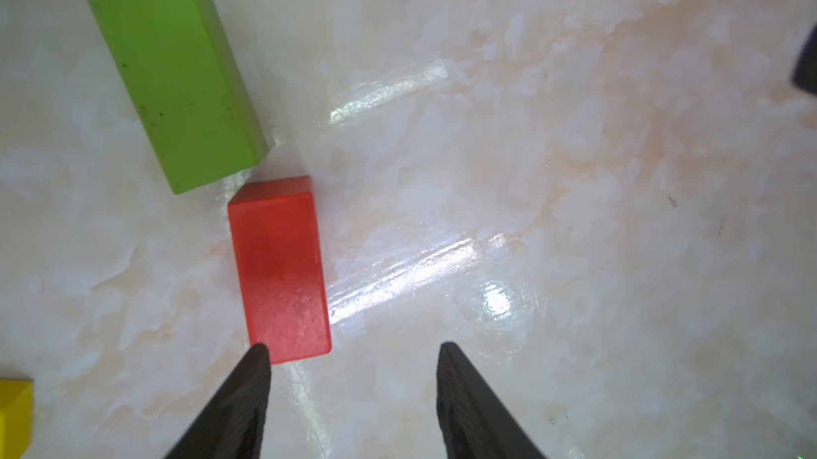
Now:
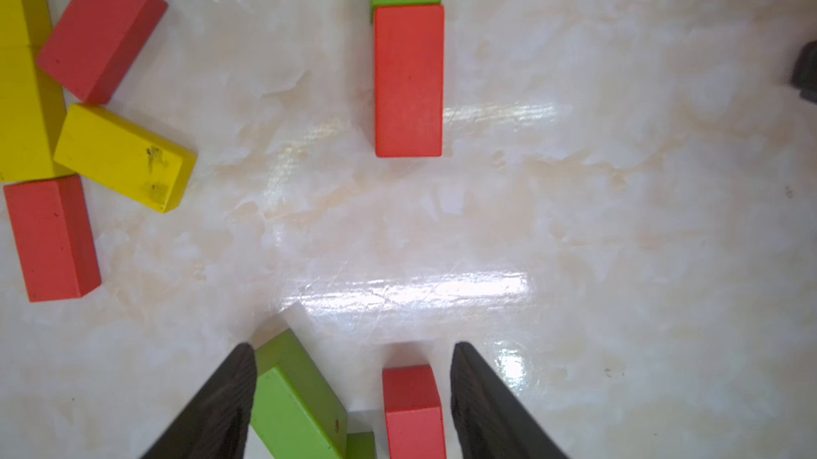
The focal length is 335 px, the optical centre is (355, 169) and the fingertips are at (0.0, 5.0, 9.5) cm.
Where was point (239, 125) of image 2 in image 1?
[75, 330]
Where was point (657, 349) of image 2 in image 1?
[591, 382]
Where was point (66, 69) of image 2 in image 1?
out of view
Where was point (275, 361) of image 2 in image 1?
out of view
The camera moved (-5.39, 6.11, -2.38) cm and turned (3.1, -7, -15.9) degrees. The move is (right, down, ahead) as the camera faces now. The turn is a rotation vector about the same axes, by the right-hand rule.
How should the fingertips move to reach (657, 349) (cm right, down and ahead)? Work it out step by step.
Match in image 1: (591, 382)
Lens distortion: small
With the camera's turn undone = (591, 382) rotated by (-3.1, 7, 15.9) degrees = (588, 501)
Disparity in y = 501 − 349 = 152 px
Pixels from centre = 501 − 169 = 332 px
Depth = (focal length × move down − pixels from centre × move ahead) ÷ disparity = (335 × 6.11 − 332 × (-2.38)) ÷ 152 = (2046.85 − (-790.16)) ÷ 152 = 2837.01 ÷ 152 = 18.7 cm
Right of the camera ≈ 16.9 cm
Down from the camera ≈ 9.5 cm
From the fingertips = (right, down, depth) − fingertips = (16.9, 9.5, 18.7) − (0.0, 5.0, 9.5) = (16.9, 4.5, 9.2) cm
Would closing now pinch that exact spot? no
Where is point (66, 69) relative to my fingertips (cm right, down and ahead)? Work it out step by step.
Match in image 1: out of view, so can't triangulate
Depth by eye ≈ 16.1 cm
Right of the camera ≈ -13.9 cm
Down from the camera ≈ -4.5 cm
From the fingertips = (right, down, depth) − fingertips = (-13.9, -4.5, 16.1) − (0.0, 5.0, 9.5) = (-13.9, -9.5, 6.6) cm
Would closing now pinch that exact spot? no
